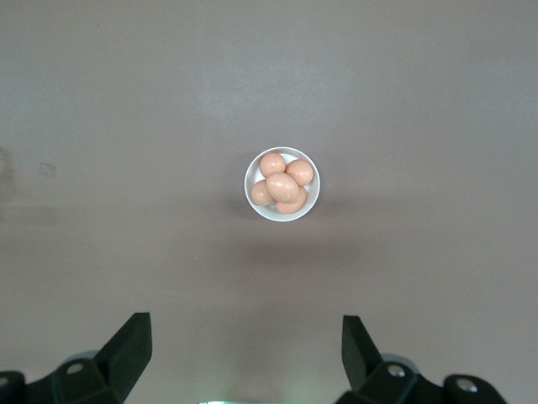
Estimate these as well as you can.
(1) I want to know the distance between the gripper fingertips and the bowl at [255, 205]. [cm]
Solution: Approximately 37.1 cm.
